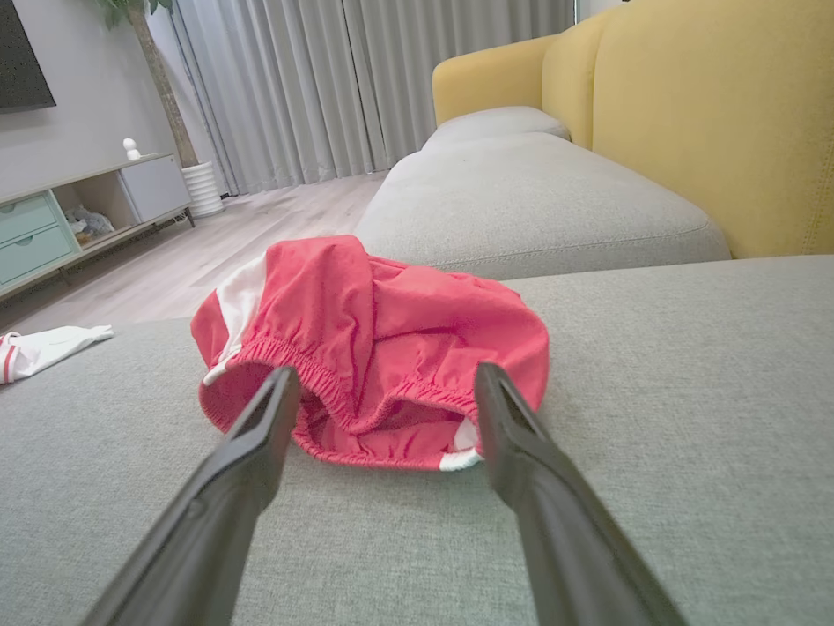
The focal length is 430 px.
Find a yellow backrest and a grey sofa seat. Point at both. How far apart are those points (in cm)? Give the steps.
Yellow backrest: pixel (765, 107), depth ≈ 49.7 cm
Grey sofa seat: pixel (511, 205), depth ≈ 66.7 cm
Offset in the image plane ≈ 27.0 cm
Depth offset = 66.7 − 49.7 = 17.0 cm
Distance = √(offset in the image plane² + depth offset²) = √(27.0² + 17.0²) = 31.9 cm
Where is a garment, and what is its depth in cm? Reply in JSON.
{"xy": [386, 327], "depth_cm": 24.7}
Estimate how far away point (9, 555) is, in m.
0.23
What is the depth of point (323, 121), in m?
3.54
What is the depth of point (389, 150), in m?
3.56
